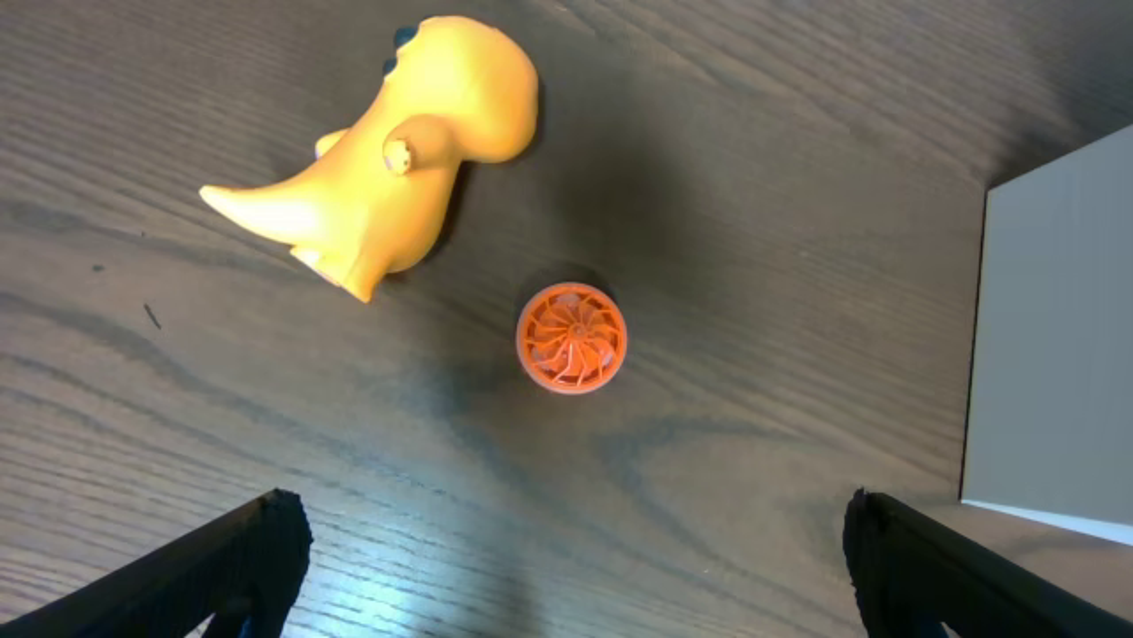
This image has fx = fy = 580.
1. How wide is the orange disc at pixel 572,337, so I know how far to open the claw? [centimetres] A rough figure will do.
5 centimetres
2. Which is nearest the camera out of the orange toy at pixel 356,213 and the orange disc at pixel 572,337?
the orange toy
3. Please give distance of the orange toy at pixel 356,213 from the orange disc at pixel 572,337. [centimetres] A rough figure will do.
10 centimetres
